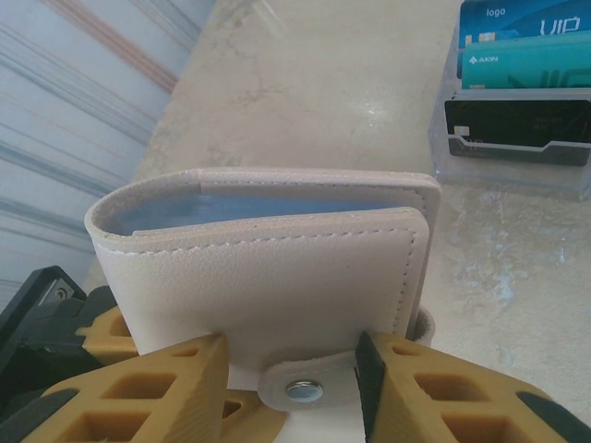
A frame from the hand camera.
* **sensor-to-credit cards seen at (526, 68) distance:** 24.5 centimeters.
* **sensor-to-point at (337, 43) distance:** 42.8 centimeters.
* **sensor-to-card holder seen at (268, 249) distance:** 7.2 centimeters.
* **sensor-to-point at (124, 324) distance:** 12.7 centimeters.
